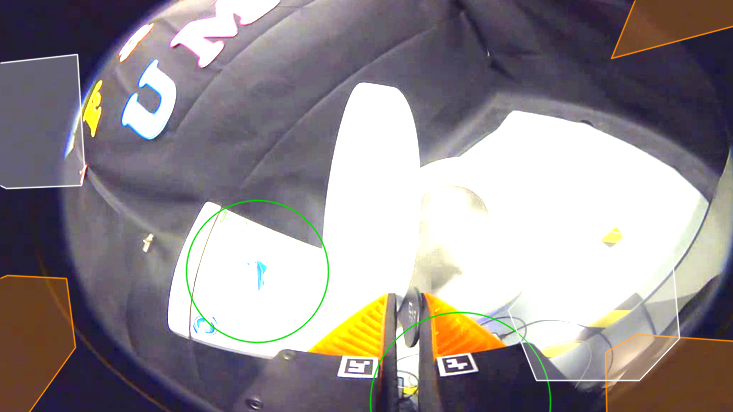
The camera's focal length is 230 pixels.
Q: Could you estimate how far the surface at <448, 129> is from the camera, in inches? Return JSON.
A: {"result_in": 33.3}
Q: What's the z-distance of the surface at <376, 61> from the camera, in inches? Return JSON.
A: {"result_in": 23.9}
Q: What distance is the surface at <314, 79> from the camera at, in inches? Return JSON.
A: {"result_in": 24.2}
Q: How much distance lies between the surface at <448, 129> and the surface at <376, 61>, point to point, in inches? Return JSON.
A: {"result_in": 17.0}
